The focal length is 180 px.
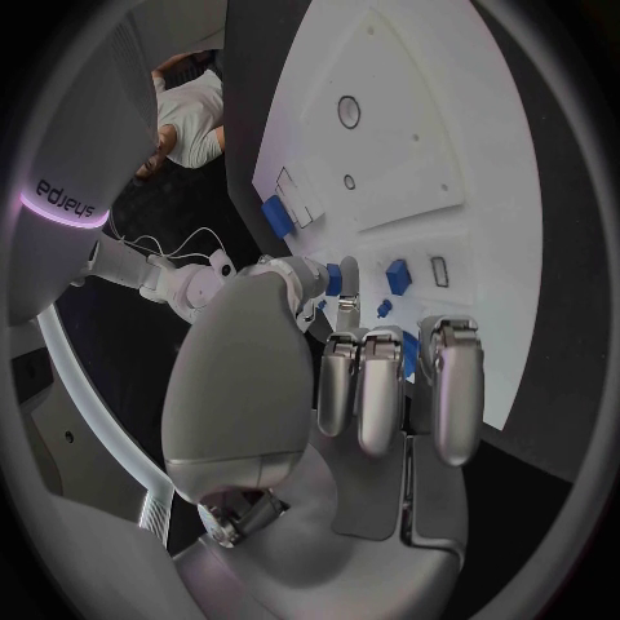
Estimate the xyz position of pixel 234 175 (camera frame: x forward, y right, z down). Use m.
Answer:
(0.388, -0.210, -0.296)

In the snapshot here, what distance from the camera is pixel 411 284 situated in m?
0.145

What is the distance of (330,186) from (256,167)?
0.182 m

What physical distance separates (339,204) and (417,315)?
0.127 metres

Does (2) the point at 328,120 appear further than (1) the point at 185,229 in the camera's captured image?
No

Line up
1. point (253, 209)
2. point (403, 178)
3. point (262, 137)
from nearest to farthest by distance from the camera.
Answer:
point (403, 178), point (262, 137), point (253, 209)

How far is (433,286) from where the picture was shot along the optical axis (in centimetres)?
12.4

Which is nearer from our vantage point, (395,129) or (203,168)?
(395,129)

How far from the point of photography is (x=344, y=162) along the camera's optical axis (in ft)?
0.414

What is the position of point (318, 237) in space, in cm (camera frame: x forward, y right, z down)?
(24.7, 0.8, -8.9)

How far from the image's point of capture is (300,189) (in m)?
0.184

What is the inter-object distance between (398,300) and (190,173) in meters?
1.412

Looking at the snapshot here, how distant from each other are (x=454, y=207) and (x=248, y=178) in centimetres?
38.7

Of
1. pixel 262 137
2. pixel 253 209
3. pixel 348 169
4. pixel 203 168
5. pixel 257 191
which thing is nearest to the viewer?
pixel 348 169

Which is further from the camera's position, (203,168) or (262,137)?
(203,168)

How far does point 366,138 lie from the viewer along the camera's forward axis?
0.099 metres

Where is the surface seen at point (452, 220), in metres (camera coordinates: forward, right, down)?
(0.089, 0.094, -0.050)

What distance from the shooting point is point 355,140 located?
0.344 ft

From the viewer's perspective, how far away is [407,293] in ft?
0.508

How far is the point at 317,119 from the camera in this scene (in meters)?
0.117

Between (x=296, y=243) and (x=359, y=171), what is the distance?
208mm

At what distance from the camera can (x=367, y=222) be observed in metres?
0.147

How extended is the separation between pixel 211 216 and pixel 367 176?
4.192 ft
